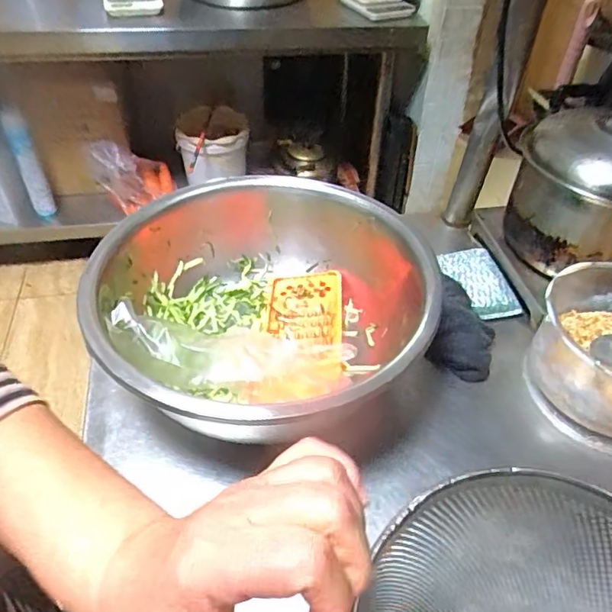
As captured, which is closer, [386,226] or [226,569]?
[226,569]

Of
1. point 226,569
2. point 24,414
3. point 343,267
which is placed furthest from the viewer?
point 343,267

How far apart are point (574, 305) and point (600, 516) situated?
405mm

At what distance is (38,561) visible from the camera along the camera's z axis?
242mm

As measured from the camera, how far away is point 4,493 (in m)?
0.260

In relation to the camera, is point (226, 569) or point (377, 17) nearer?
point (226, 569)

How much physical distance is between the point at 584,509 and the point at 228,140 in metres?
1.644

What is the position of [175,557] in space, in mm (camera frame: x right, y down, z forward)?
(-47, 90, 190)

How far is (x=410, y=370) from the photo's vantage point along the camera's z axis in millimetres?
572

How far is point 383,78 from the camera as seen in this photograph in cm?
152.9

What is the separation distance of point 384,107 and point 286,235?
3.667 ft

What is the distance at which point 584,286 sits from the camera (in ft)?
1.976

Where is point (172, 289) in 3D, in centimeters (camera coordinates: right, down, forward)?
(-15.5, -1.9, 62.0)

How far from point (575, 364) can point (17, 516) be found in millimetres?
468

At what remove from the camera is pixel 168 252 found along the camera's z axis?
0.607m

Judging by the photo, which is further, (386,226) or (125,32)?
(125,32)

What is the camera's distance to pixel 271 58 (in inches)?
59.84

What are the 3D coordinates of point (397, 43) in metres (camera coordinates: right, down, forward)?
(0.256, -0.737, 1.488)

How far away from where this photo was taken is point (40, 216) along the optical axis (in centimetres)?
174.3

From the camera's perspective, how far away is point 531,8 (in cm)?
57.1

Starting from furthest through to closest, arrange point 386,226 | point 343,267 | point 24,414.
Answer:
point 343,267 → point 386,226 → point 24,414

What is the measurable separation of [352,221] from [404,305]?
11.5cm

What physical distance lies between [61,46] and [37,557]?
1.454m
